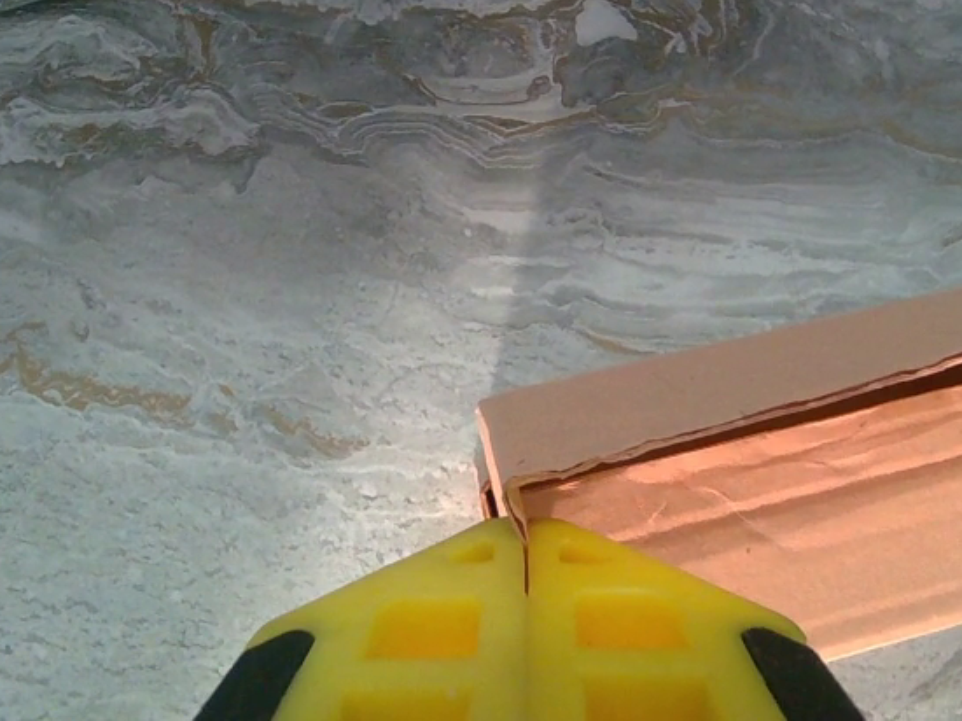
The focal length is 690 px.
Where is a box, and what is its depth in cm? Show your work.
Pixel: (857, 468)
Edges: (761, 334), (836, 656)
Apparent span = sqrt((836 - 761)**2 + (656 - 334)**2) = 331 px
Actual span ~ 5.4 cm
Distance = focal length * actual span / apparent span = 690 * 5.4 / 331 = 11.3 cm
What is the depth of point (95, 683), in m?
0.191
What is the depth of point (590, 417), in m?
0.107
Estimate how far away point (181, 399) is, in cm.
20.5
